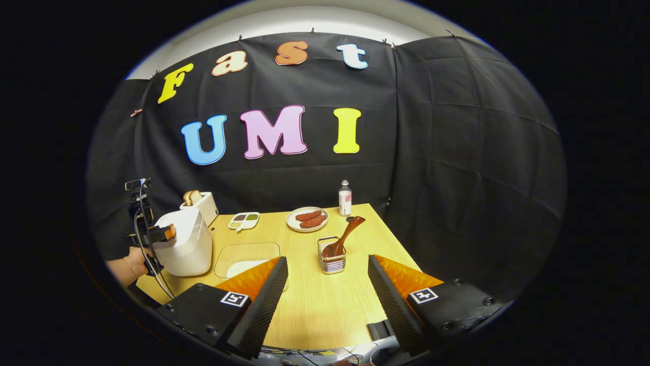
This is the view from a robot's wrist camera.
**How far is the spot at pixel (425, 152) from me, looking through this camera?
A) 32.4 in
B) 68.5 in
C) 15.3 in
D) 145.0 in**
A

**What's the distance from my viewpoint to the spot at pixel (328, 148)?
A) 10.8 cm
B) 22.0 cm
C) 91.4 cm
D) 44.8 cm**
C

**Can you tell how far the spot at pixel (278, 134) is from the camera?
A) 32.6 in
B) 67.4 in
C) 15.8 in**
A

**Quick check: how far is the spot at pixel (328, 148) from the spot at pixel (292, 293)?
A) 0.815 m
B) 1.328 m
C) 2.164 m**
A

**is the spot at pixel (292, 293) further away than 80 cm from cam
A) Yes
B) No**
B

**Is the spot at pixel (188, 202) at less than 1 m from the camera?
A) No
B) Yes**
B

